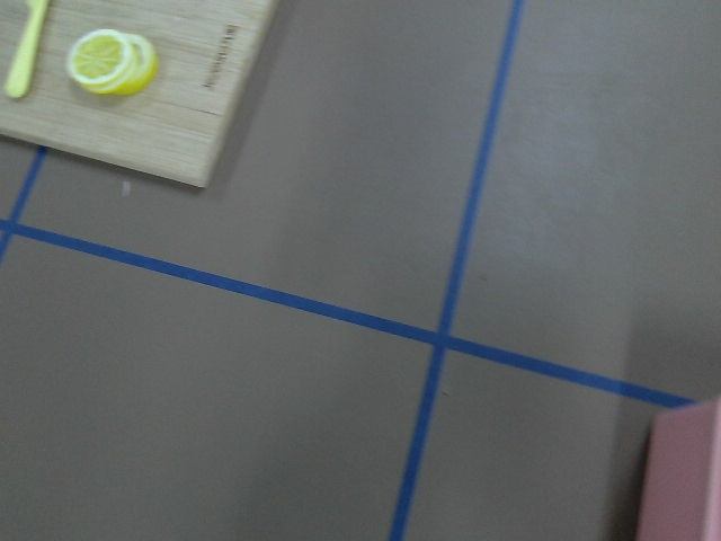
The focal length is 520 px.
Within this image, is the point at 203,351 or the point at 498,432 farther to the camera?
the point at 203,351

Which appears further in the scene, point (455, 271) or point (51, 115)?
point (51, 115)

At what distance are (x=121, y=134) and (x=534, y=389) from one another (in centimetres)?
40.7

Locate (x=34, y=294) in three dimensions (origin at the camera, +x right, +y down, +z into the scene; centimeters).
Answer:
(-28.1, 2.2, 44.6)

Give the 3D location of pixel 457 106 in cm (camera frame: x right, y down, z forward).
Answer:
(8.4, -14.3, 45.7)

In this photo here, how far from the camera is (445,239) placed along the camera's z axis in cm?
42.8

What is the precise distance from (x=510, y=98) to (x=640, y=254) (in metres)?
0.170

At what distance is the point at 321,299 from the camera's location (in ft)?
1.391

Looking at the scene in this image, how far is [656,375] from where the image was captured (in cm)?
38.7

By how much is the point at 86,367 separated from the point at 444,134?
35.8 cm

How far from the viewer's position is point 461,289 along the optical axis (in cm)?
41.7

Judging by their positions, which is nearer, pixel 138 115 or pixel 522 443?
pixel 522 443

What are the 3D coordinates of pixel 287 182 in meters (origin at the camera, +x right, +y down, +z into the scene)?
(-0.064, -0.075, 0.453)

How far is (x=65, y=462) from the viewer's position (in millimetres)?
407

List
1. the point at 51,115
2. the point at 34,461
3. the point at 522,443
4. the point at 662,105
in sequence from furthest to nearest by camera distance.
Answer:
the point at 51,115 > the point at 662,105 > the point at 34,461 > the point at 522,443

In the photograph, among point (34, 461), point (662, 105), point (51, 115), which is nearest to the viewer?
point (34, 461)

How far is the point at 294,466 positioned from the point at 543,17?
44.2cm

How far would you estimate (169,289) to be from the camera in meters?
0.437

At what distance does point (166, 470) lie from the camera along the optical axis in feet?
1.310

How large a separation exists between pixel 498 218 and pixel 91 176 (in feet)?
1.187

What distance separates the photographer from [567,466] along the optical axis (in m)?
0.376

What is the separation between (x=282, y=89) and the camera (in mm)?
476

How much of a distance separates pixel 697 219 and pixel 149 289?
0.451 meters
